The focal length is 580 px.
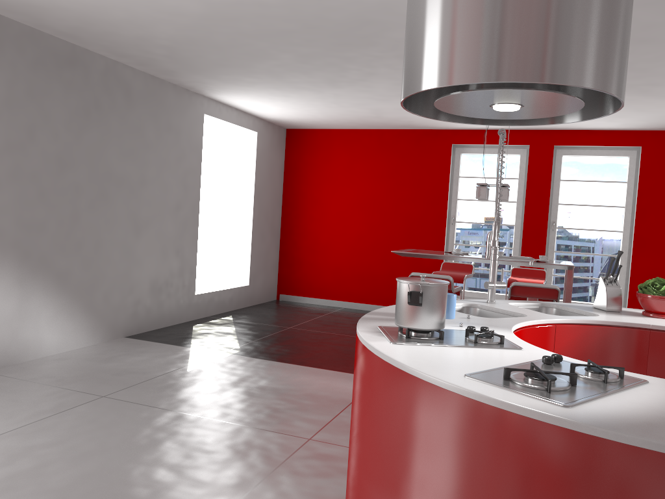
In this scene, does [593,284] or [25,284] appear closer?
[25,284]

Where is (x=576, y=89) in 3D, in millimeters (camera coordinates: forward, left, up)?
(1915, -811, 530)

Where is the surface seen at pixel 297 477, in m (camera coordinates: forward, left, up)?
(2.84, 0.17, -1.12)

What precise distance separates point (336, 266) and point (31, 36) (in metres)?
5.06

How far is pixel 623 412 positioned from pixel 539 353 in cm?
59

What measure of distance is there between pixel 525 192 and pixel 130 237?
5.01 meters

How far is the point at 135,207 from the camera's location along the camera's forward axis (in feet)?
18.6

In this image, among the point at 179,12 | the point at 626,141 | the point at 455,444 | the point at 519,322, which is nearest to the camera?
the point at 455,444

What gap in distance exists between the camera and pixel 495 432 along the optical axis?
4.47ft

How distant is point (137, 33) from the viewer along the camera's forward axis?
4396mm

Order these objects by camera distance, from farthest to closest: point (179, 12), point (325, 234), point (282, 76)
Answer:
1. point (325, 234)
2. point (282, 76)
3. point (179, 12)

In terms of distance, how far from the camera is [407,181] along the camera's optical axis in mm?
8065

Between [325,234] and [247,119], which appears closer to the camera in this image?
[247,119]

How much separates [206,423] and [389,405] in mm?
2093

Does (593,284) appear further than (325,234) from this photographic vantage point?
No

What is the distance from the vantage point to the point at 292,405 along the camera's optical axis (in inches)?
154

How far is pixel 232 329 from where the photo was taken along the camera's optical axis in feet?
20.8

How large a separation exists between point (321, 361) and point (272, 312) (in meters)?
2.54

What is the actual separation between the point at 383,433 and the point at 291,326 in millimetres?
5058

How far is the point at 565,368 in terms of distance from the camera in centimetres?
169

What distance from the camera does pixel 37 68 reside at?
14.7 feet

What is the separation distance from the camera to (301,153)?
28.3ft

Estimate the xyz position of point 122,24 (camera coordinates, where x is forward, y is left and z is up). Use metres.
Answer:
(4.20, 1.53, 1.64)
